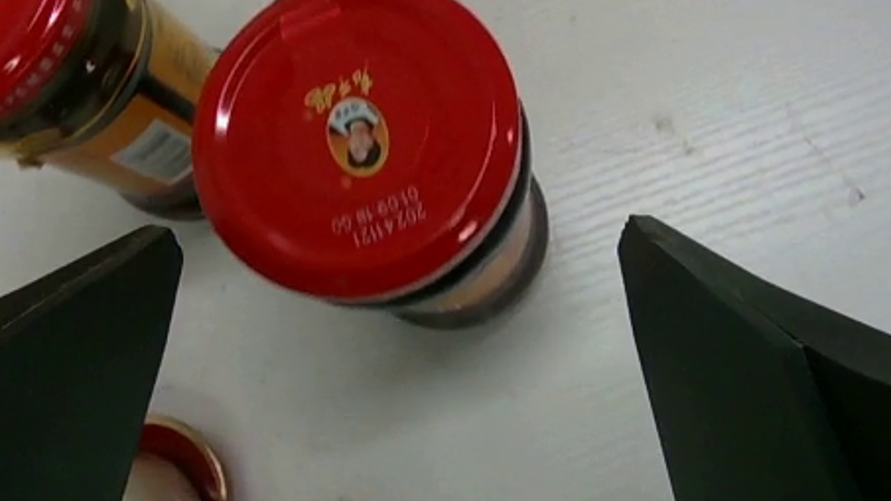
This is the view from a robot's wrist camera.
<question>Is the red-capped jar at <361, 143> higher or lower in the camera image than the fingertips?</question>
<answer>higher</answer>
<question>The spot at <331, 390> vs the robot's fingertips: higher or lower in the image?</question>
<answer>lower</answer>
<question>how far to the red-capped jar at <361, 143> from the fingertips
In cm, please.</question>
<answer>roughly 2 cm</answer>
